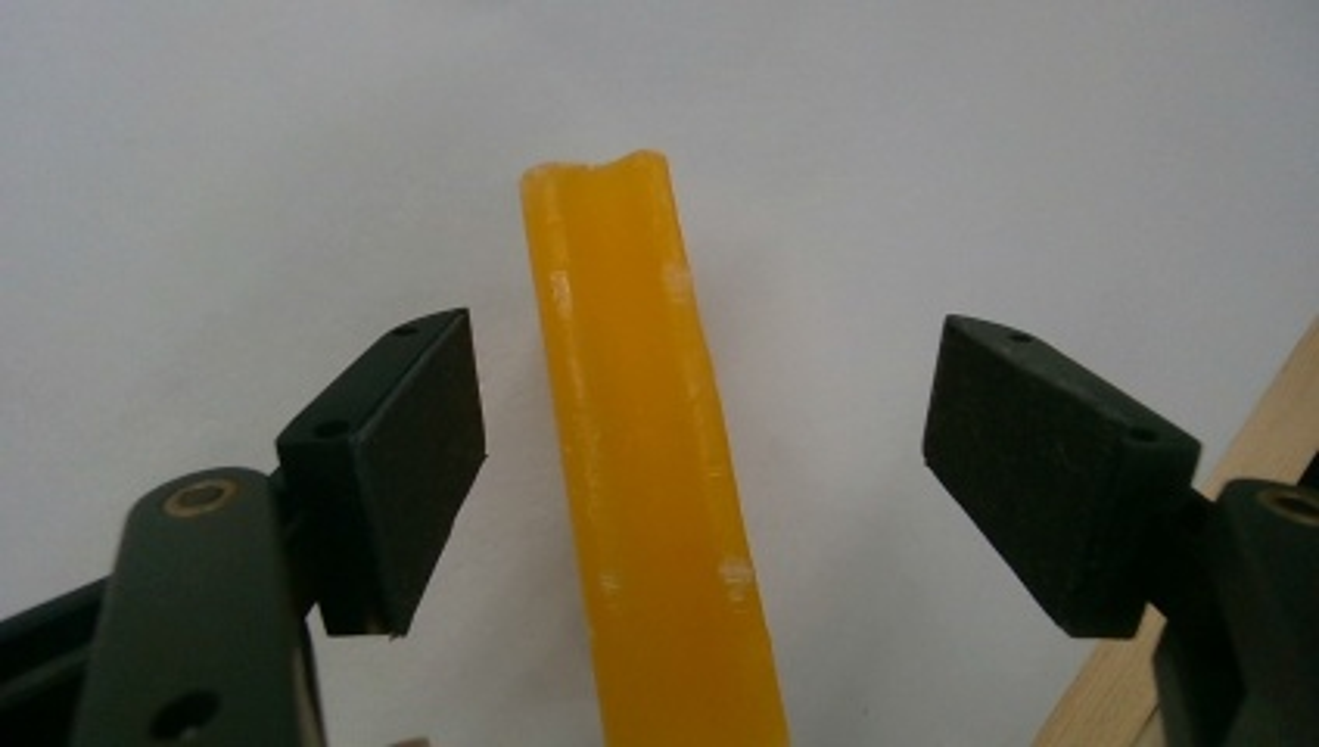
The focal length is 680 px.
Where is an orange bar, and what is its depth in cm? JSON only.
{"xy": [679, 636], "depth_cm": 10.5}
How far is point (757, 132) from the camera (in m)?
0.21
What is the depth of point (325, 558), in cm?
7.5
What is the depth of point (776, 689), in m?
0.10
